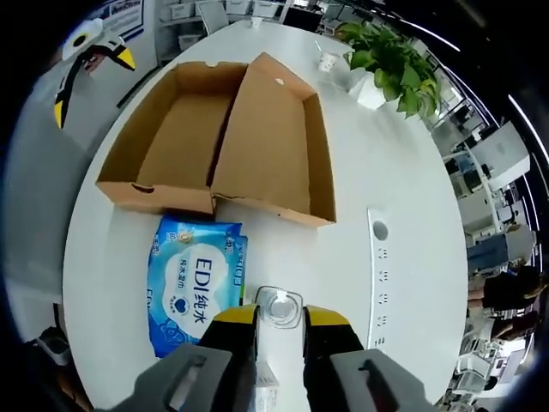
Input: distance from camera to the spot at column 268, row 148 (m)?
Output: roughly 0.229 meters
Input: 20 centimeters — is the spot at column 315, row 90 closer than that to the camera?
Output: no
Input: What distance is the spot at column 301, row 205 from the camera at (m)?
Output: roughly 0.260 meters
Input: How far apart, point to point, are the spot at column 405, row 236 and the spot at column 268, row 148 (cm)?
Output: roughly 33.2 centimeters
